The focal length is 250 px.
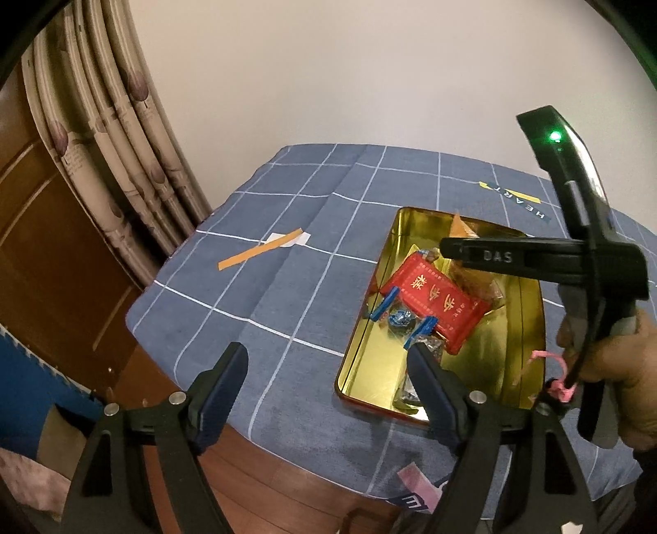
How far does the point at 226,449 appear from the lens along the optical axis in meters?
0.63

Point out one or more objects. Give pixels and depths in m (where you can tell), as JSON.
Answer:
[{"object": "red packet", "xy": [431, 299], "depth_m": 0.239}, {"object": "orange tape strip", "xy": [263, 249], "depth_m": 0.359}, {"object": "gold tin", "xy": [378, 370], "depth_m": 0.224}, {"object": "curtain", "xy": [123, 144]}]

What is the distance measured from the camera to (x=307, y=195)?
432mm

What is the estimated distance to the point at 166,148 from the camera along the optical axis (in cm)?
70.4

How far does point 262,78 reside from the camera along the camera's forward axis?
1.540 ft

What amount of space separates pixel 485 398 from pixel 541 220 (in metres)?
0.42

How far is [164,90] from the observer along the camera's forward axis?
21.68 inches

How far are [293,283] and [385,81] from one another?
18.00 inches

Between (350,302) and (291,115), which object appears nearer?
(350,302)

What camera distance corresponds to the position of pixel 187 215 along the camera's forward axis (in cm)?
92.1

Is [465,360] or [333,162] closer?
[465,360]

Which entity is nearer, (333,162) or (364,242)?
(364,242)

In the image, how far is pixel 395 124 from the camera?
1.551 ft

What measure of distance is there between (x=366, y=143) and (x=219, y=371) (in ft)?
1.95

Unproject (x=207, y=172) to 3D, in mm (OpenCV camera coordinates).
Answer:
(-452, -404, 820)

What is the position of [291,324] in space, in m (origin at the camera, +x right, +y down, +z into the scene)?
(-0.039, 0.049, 0.272)

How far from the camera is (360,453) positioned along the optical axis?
17.9 cm

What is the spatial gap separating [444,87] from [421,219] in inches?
13.24
